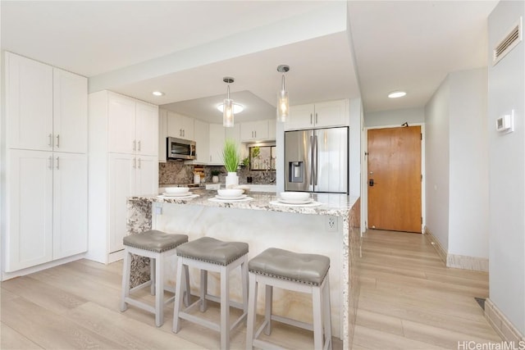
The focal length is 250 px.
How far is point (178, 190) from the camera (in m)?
2.041
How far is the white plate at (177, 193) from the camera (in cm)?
204.4
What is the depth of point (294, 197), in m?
1.586
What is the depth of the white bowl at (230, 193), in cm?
185.0
